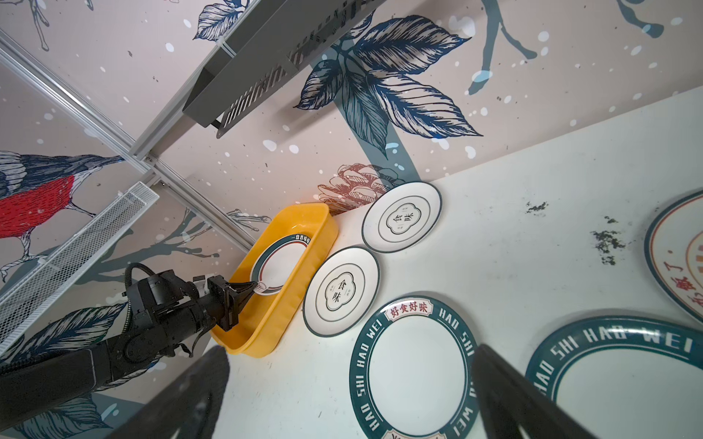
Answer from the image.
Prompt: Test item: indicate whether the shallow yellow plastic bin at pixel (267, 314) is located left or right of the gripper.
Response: left

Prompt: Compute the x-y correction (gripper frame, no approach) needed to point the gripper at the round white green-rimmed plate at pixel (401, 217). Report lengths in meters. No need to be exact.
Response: 0.11 meters right, 0.15 meters down

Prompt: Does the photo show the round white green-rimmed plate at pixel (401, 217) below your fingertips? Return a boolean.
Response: false

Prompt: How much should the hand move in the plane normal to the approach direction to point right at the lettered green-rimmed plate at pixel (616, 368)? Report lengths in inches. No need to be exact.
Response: 10 inches right, 5 inches down

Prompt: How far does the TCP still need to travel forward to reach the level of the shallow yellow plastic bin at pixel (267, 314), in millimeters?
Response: 278 millimeters

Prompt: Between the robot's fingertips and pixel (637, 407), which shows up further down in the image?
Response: pixel (637, 407)

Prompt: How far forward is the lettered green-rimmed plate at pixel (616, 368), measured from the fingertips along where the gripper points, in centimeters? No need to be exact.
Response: 8 centimeters

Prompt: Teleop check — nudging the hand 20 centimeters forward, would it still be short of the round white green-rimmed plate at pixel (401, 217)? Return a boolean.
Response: true

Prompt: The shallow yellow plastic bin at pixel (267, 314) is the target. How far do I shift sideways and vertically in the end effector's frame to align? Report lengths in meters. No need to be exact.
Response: 0.15 meters left, 0.28 meters down

